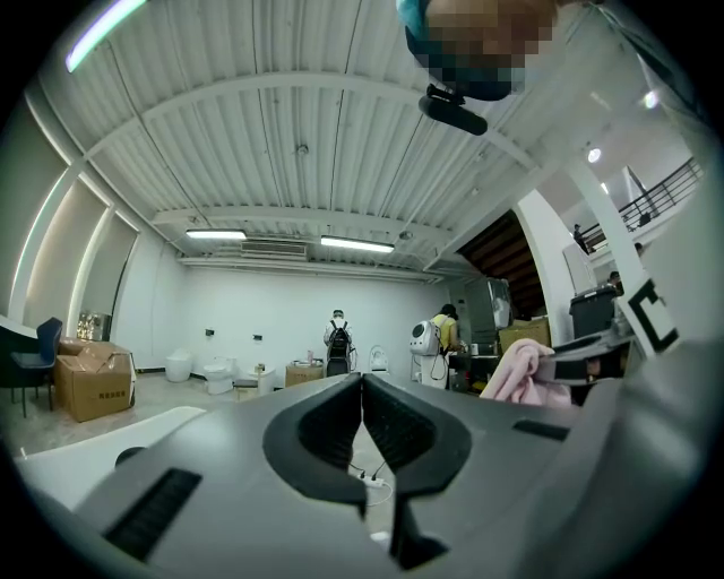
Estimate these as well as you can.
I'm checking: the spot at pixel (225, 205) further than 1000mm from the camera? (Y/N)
Y
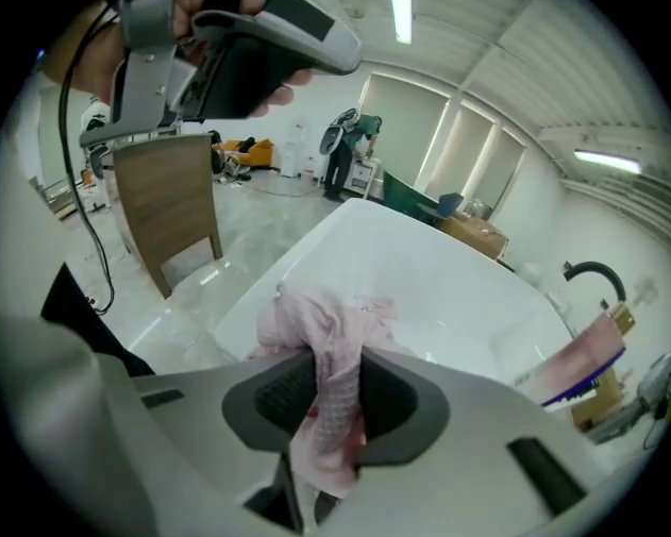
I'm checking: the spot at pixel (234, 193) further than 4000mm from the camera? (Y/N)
N
